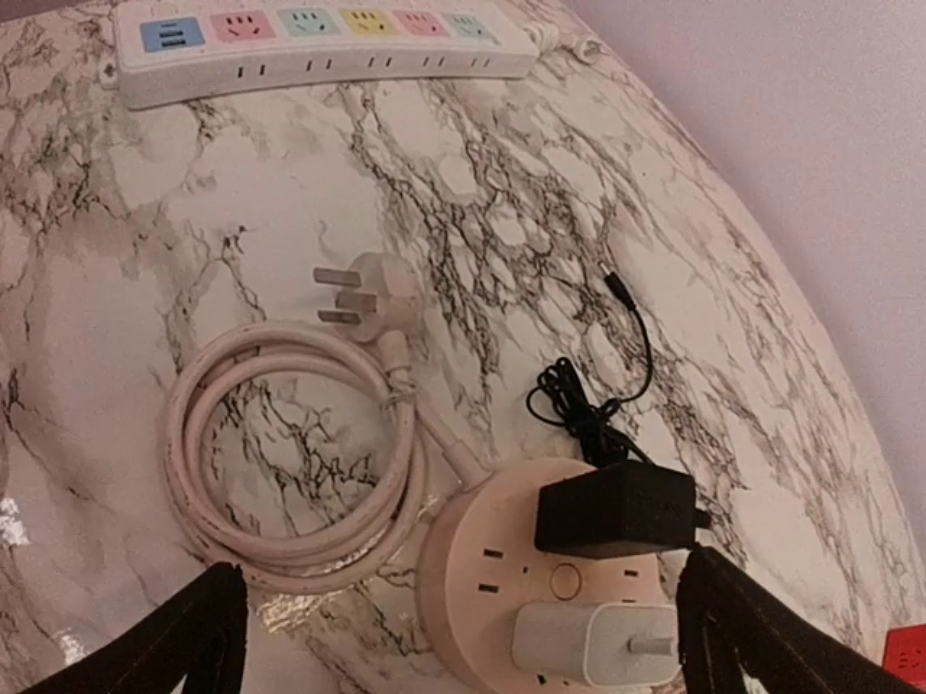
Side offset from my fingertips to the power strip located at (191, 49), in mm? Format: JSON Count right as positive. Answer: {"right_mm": -137}
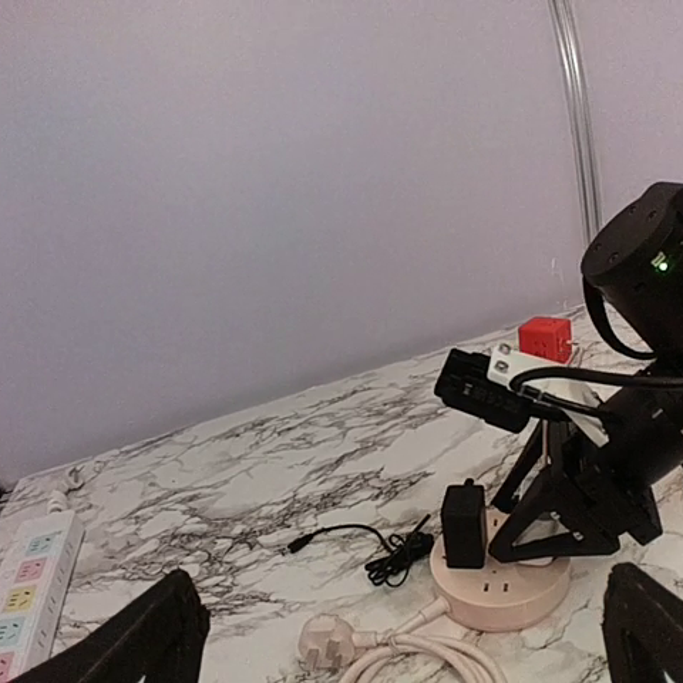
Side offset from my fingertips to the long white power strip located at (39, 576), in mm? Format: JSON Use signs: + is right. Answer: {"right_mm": -329}
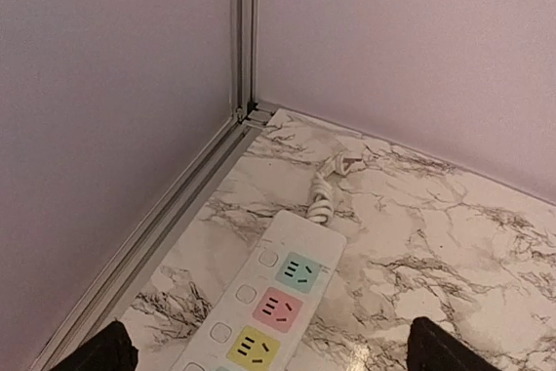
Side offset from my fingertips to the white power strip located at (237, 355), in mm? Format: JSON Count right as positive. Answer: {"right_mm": -25}
